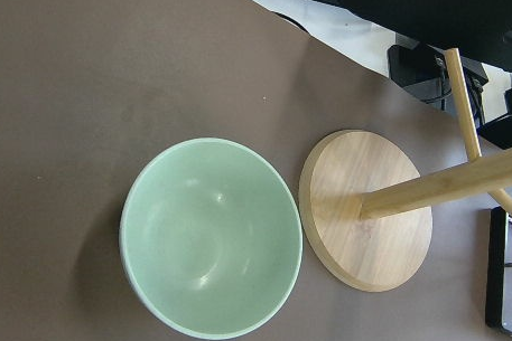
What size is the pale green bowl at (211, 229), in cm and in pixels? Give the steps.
Real size ~ 13.1 cm
Edges: (211, 139), (211, 338)
Size in pixels = 338 - 139 = 199 px
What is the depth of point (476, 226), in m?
0.55
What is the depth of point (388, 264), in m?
0.47
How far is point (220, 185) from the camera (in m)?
0.40
